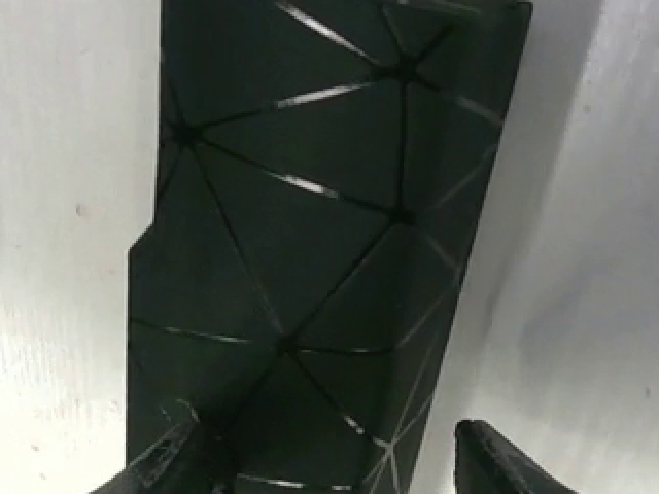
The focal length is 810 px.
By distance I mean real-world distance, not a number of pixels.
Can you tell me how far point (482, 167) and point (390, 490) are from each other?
65 mm

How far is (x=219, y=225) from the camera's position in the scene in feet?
0.43

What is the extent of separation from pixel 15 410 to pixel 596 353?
0.17m

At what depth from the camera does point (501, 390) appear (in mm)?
154

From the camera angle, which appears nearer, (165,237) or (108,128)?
(165,237)

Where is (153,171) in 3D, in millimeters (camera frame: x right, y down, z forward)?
(-38, -16, 176)

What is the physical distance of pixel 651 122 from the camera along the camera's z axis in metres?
0.13

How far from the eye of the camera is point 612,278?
5.40 inches

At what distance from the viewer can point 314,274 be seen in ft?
0.41

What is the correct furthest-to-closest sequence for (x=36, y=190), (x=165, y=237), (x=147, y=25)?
(x=36, y=190)
(x=147, y=25)
(x=165, y=237)

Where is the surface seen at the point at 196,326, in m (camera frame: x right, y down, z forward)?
(-0.023, 0.014, 0.141)

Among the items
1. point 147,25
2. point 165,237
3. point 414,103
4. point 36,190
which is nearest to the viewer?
point 414,103

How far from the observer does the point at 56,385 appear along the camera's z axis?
0.22 meters

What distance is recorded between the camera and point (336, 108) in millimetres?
116

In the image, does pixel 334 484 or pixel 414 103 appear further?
pixel 334 484

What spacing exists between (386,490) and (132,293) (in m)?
0.06

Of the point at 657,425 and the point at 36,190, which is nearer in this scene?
the point at 657,425

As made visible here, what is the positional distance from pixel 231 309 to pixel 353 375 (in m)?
0.02

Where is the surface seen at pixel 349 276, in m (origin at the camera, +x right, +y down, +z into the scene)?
(0.003, 0.005, 0.124)

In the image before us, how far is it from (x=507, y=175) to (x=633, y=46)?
0.093 ft

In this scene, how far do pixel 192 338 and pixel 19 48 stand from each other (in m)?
0.08

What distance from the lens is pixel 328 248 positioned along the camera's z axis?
123 millimetres

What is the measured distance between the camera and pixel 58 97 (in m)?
0.18
